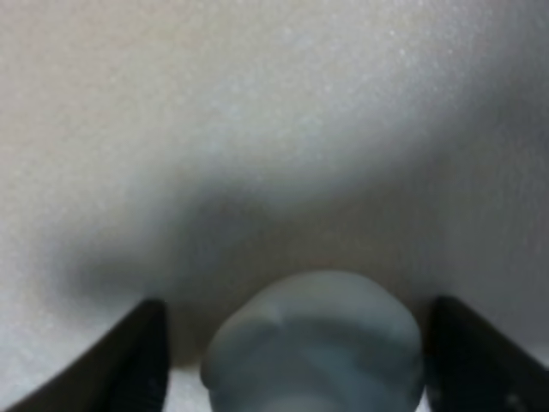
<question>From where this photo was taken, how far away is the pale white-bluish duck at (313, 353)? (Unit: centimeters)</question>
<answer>9.7 cm</answer>
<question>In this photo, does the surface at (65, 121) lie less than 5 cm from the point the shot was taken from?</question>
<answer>No</answer>
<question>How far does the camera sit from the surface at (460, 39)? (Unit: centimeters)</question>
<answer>10.3 cm</answer>
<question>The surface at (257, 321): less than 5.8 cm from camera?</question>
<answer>No</answer>
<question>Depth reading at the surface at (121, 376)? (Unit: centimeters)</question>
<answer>9.0 cm</answer>
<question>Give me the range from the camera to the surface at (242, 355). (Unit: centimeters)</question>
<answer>10.0 cm</answer>
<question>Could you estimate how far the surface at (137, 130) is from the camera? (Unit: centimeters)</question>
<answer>11.0 cm</answer>
